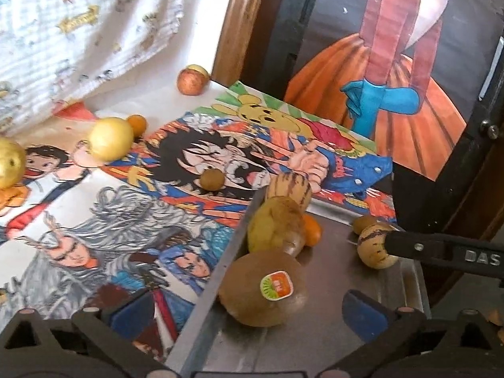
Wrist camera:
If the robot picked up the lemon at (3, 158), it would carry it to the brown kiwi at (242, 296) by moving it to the right in the frame.
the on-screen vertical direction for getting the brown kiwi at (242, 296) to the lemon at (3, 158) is up
